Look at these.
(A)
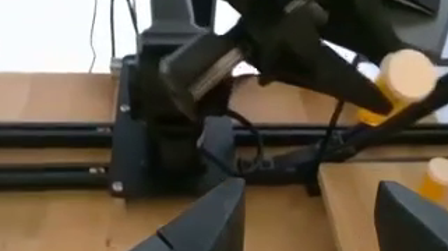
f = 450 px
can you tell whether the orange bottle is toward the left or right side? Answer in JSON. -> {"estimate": "right"}
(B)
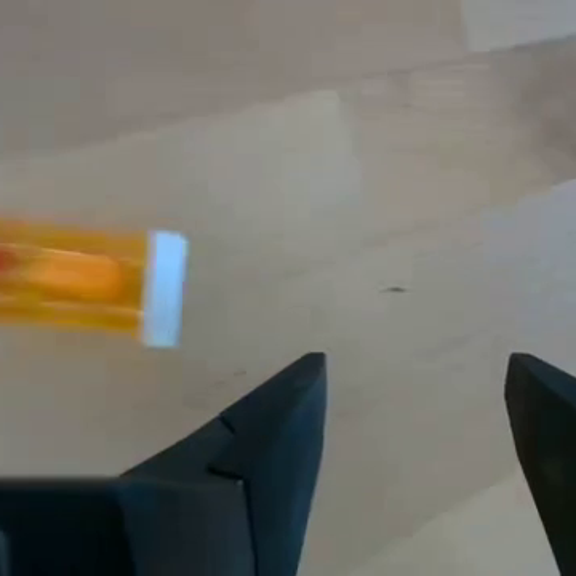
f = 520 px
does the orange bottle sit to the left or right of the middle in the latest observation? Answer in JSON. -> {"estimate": "left"}
